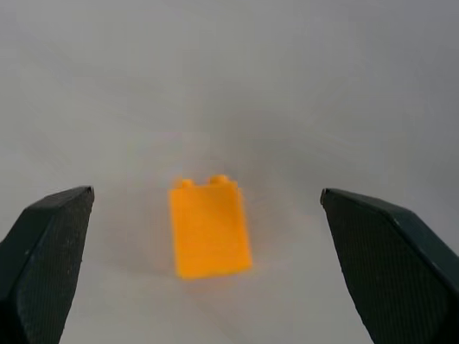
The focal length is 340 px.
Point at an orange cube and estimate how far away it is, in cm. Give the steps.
Location: (210, 234)
Endpoints: (205, 185), (215, 274)
Size in pixels = sqrt((215 - 205)^2 + (274 - 185)^2) = 90 px
Physical size: about 3.6 cm
Distance from the camera = focal length * physical size / size in pixels = 340 * 3.6 / 90 = 13.6 cm
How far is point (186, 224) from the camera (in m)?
0.136
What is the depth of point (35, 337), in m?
0.063
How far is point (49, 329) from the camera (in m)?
0.069
